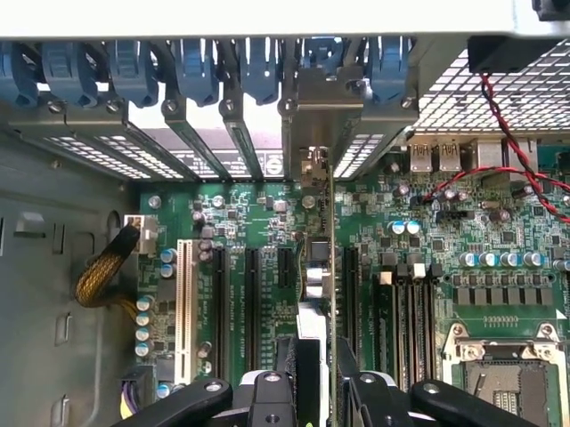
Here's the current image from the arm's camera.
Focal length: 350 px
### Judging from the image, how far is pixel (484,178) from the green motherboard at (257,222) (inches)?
Close to 5.8 inches.

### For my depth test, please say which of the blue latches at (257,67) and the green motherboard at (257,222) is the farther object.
The green motherboard, by depth.

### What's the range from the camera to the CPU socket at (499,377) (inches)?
About 8.5 inches.

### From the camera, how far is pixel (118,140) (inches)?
5.6 inches or so.

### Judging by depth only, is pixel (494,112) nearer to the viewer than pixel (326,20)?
No

